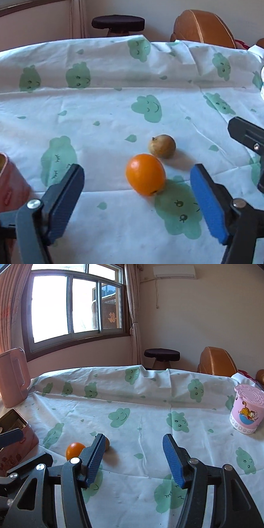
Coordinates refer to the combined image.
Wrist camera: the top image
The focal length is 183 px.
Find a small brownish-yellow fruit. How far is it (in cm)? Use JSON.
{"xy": [162, 146], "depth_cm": 18.7}
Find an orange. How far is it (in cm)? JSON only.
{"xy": [145, 174], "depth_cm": 15.0}
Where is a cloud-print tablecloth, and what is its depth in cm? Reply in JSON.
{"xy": [112, 107], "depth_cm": 26.2}
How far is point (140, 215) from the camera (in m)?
0.145
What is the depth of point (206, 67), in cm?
33.5
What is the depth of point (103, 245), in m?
0.121
